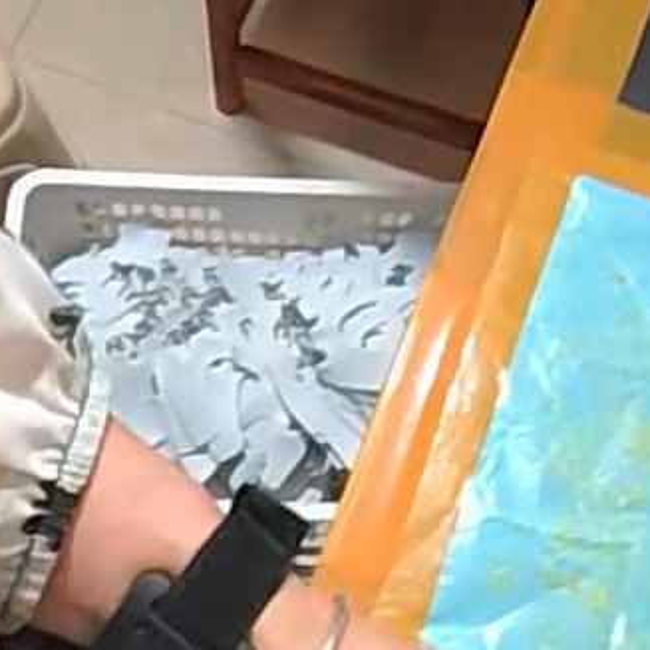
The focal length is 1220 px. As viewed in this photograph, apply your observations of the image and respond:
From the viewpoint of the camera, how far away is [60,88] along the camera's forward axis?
139.9 cm

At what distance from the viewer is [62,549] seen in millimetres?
292

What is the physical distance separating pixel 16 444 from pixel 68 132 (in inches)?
45.48

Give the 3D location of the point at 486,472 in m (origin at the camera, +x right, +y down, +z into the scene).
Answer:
(0.066, 0.060, 0.499)

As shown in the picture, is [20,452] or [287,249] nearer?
[20,452]

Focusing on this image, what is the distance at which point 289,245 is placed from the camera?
118.3 centimetres

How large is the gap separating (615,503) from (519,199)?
0.141m

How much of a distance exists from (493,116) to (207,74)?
81.6 centimetres

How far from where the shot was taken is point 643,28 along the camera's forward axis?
58.1cm

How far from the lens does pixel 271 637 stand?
0.297 m

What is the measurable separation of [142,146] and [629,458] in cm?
98.2

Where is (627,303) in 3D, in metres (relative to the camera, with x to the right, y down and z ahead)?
(0.131, -0.009, 0.529)

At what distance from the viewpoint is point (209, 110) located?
1.348 m

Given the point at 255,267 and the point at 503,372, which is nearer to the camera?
the point at 503,372

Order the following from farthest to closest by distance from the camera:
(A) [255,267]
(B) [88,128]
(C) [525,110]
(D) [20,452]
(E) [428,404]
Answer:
(B) [88,128], (A) [255,267], (C) [525,110], (E) [428,404], (D) [20,452]

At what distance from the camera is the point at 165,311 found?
3.671 feet

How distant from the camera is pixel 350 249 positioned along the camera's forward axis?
1163mm

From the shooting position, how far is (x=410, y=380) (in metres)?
0.518

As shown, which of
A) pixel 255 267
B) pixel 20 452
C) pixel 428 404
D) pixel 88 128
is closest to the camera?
pixel 20 452

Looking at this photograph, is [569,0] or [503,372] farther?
[569,0]

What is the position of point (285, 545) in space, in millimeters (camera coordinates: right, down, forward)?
(-10, 57, 314)

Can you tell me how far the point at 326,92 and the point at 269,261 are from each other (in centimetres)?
22.4
